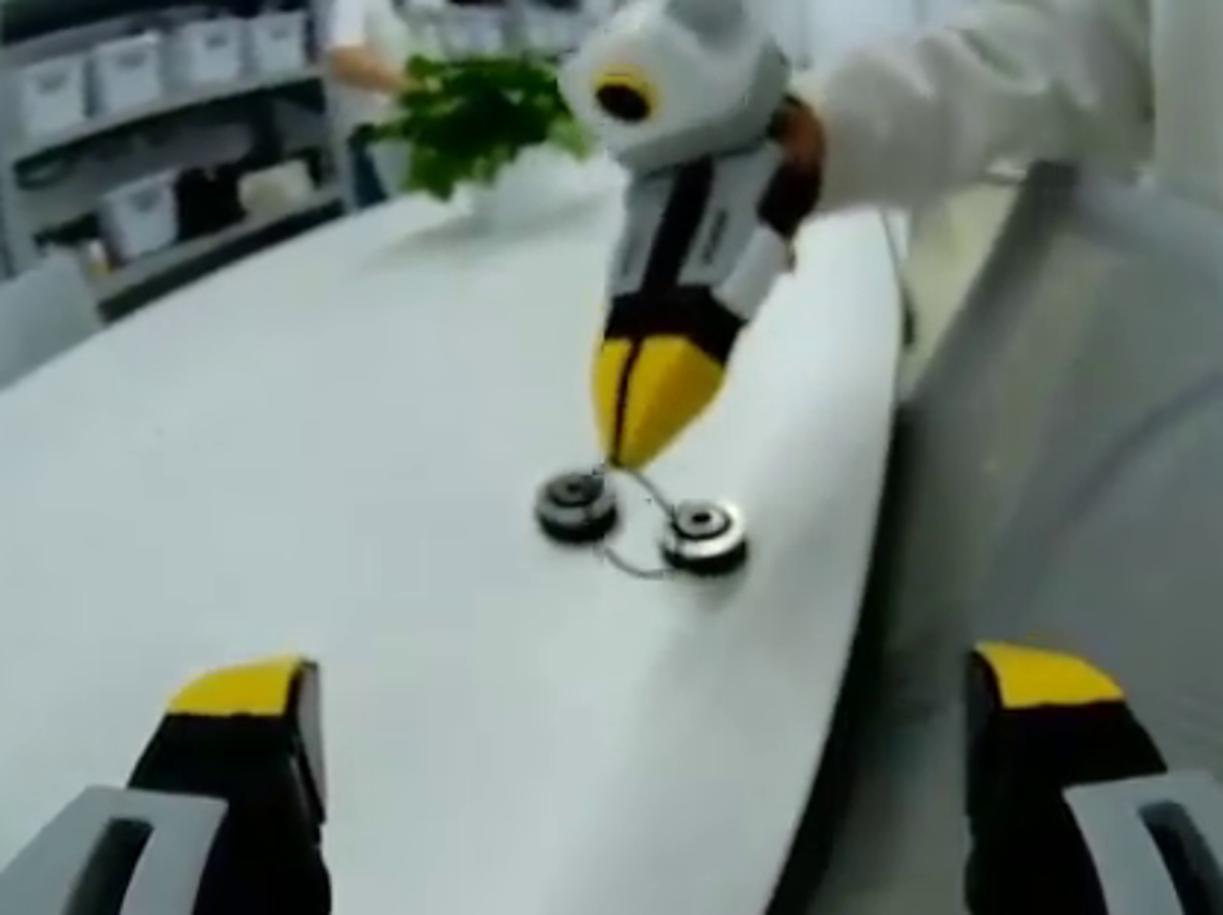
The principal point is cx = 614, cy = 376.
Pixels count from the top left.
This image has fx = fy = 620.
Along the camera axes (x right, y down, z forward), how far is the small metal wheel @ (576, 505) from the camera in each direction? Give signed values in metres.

(-0.024, 0.066, 0.307)

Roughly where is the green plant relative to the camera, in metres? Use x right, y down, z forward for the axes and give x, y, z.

(-0.224, -0.378, 0.841)

